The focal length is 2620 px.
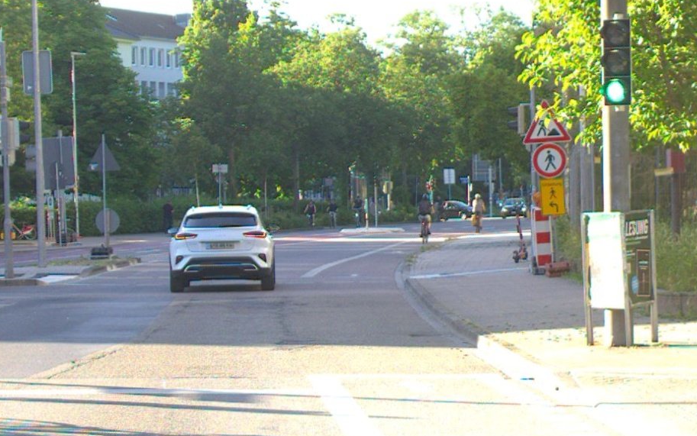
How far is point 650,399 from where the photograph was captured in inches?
795

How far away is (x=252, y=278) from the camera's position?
146 feet

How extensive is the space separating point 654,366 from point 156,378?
4504 mm

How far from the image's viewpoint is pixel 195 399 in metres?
20.9

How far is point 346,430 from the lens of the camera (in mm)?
18219

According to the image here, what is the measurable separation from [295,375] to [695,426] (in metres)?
6.97

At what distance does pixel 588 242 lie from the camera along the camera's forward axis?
4490cm

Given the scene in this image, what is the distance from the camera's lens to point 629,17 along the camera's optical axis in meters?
28.2

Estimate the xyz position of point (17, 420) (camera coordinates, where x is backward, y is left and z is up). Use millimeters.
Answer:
(-19134, 2423, -1470)

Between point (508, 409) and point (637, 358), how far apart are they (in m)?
4.27

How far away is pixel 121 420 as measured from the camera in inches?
752

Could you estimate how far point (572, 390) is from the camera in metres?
21.9

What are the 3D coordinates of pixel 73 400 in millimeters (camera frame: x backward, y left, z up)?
(-20696, 2178, -1436)

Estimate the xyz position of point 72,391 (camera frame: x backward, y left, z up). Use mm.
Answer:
(-21653, 2289, -1426)

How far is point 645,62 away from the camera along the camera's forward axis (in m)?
30.3
